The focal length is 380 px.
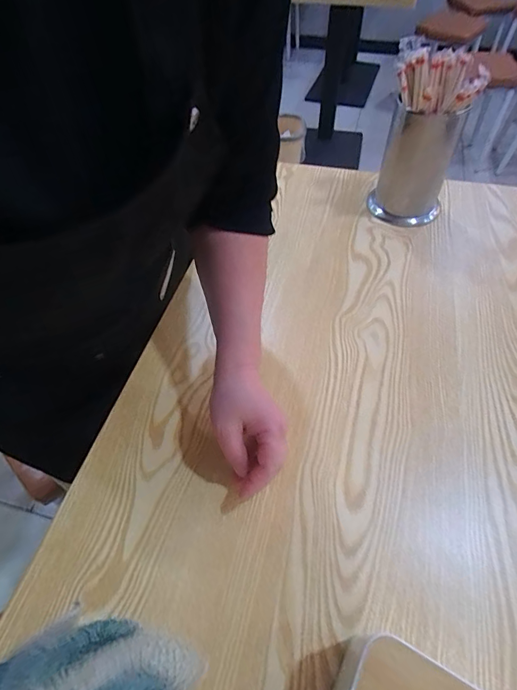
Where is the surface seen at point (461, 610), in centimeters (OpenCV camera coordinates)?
(17.5, 22.8, 33.0)

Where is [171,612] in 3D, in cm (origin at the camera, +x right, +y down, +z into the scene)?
(-7.6, 23.2, 33.4)

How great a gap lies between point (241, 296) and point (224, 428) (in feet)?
0.416

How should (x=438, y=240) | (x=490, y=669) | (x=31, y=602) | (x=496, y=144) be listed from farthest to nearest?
(x=496, y=144) → (x=438, y=240) → (x=31, y=602) → (x=490, y=669)

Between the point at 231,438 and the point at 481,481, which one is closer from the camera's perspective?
the point at 231,438

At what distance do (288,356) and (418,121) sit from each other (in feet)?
1.237

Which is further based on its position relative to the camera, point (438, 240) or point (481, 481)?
point (438, 240)

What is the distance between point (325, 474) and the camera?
1.310ft

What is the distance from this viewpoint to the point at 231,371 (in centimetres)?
36.0

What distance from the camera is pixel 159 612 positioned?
0.334 metres

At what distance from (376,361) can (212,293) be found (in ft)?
0.739

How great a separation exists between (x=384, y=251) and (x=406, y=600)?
1.496 ft

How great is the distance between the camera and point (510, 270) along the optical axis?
56.8cm

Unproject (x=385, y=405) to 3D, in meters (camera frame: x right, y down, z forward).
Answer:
(0.147, 0.070, 0.443)

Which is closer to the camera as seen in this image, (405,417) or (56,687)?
(56,687)

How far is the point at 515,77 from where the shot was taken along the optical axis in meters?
1.662

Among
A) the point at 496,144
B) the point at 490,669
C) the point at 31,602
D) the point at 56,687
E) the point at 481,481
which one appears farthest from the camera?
the point at 496,144

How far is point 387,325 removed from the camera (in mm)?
512

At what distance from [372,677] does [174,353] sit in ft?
1.199

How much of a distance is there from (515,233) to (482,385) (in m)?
0.298

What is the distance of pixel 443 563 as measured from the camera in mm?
352

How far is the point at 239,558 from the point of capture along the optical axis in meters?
0.356

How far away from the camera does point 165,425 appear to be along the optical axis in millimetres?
435
